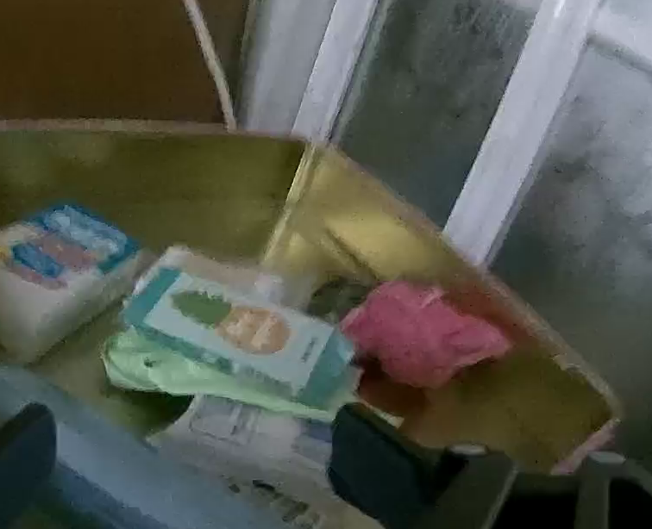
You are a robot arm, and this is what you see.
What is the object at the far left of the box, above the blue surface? It is a white pack with blue and pink printing on it.
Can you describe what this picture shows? A gripper is held over an open box with a shiny gold-coloured inside that holds several packs and a crumpled pink item, next to white-framed glass panes.
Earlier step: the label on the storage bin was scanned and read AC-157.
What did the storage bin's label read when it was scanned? AC-157
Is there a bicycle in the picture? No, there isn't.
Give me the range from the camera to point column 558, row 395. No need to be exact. 0.31 m
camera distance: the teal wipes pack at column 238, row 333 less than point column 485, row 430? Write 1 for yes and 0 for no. 1
